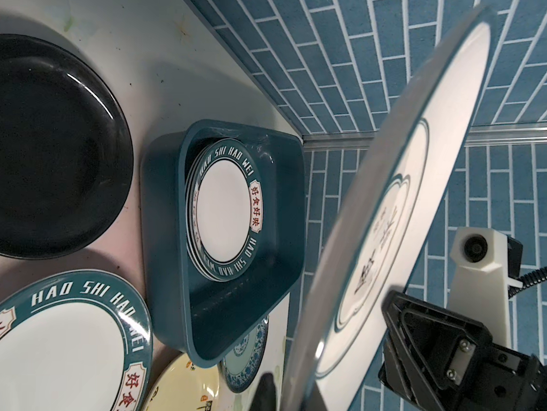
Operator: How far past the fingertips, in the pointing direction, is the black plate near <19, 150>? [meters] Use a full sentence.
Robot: The along-axis distance from the fingertips to the black plate near <19, 150> works out to 0.163 meters.
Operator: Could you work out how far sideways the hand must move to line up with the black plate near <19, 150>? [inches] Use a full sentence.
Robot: Taken left-right from the claw, the black plate near <19, 150> is located 7.4 inches to the left.
